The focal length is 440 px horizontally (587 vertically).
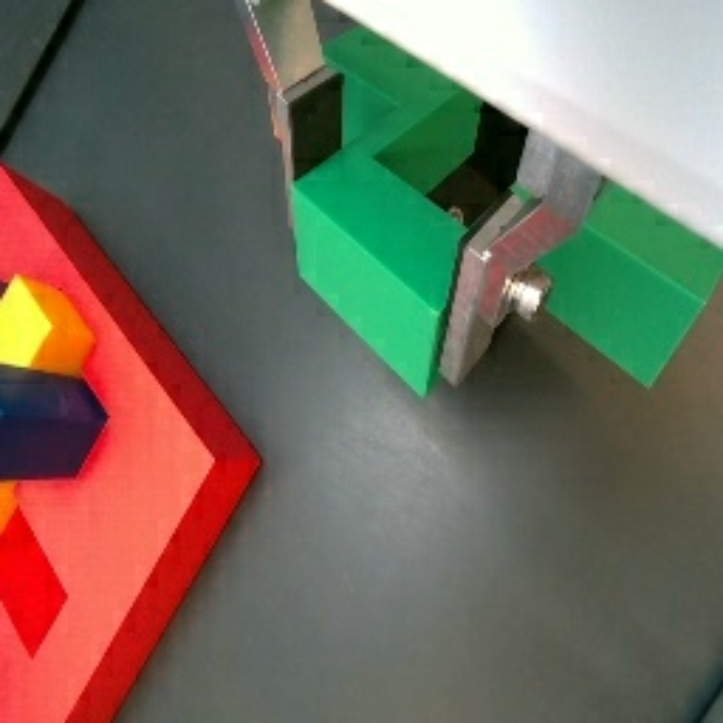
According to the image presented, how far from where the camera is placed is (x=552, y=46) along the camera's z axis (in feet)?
0.211

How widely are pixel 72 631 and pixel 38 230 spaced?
180 mm

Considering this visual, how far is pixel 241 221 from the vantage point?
297 millimetres

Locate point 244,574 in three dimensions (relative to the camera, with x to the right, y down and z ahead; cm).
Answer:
(-6.6, 9.5, 26.6)

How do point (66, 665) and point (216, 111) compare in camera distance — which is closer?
point (66, 665)

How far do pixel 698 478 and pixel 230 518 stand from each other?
9.84 inches

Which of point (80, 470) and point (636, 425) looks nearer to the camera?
point (636, 425)

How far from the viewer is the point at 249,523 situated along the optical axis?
0.268 m

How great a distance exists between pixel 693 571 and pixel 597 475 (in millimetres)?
50

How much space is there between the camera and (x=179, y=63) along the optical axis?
32.9cm

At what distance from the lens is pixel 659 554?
208 mm

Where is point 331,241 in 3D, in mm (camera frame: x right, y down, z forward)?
(-7, -31, 148)

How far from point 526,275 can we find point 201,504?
0.617ft

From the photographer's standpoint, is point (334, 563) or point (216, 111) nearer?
point (334, 563)

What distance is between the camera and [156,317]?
306 mm

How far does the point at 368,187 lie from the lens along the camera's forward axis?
0.152 m

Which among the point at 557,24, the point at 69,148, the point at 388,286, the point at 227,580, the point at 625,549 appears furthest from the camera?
the point at 69,148

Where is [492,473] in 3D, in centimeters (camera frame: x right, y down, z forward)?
(7.4, 4.3, 23.3)

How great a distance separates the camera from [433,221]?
144 millimetres

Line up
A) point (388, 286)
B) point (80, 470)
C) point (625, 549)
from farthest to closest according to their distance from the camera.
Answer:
point (80, 470)
point (625, 549)
point (388, 286)

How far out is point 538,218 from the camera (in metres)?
0.101

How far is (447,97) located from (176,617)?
26.8 centimetres

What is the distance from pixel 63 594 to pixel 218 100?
0.268 metres
